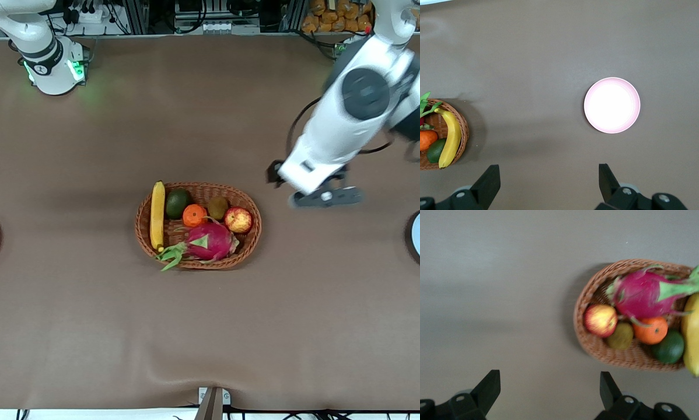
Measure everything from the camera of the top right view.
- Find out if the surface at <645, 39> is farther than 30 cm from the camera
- Yes.
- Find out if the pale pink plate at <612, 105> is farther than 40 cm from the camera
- Yes.
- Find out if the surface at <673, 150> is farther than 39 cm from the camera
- Yes.
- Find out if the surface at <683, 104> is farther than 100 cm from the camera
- No.
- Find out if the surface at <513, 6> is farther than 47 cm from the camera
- Yes.
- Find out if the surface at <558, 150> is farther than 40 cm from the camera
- Yes.
